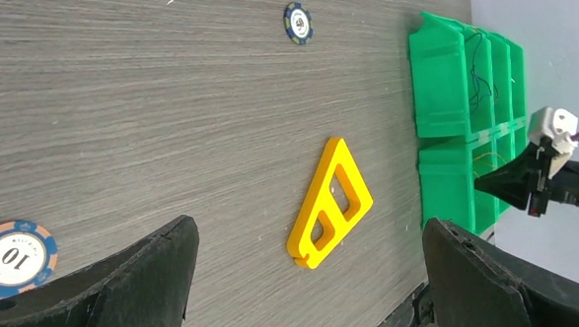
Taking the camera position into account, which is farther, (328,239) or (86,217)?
(328,239)

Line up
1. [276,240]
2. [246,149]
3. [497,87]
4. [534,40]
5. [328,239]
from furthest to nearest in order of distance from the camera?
1. [534,40]
2. [497,87]
3. [328,239]
4. [276,240]
5. [246,149]

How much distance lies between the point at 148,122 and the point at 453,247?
23.6cm

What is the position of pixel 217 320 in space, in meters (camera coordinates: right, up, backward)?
(-0.056, -0.124, -0.338)

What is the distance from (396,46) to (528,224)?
0.54 meters

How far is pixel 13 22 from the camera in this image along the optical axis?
0.24 metres

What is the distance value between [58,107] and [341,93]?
290 mm

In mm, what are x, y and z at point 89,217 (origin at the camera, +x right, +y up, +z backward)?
(-121, -33, -268)

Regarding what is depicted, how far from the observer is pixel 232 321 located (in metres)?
0.35

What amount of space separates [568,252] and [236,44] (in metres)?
0.81

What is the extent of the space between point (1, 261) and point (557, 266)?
0.94m

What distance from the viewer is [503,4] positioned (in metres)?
0.81

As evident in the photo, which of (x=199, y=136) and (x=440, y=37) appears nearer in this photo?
(x=199, y=136)

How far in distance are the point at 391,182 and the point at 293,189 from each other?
0.643 ft

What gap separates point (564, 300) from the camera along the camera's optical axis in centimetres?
6.8

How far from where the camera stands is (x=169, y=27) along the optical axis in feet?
1.02

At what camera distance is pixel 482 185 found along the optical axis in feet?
1.97

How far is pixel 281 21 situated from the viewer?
15.65 inches

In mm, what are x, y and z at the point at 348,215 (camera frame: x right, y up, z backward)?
(66, -57, -464)

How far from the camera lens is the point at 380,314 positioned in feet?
1.73

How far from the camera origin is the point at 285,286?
1.307 feet

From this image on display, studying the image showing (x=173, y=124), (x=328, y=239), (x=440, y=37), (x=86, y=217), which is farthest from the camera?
(x=440, y=37)

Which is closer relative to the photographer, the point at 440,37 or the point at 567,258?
the point at 440,37
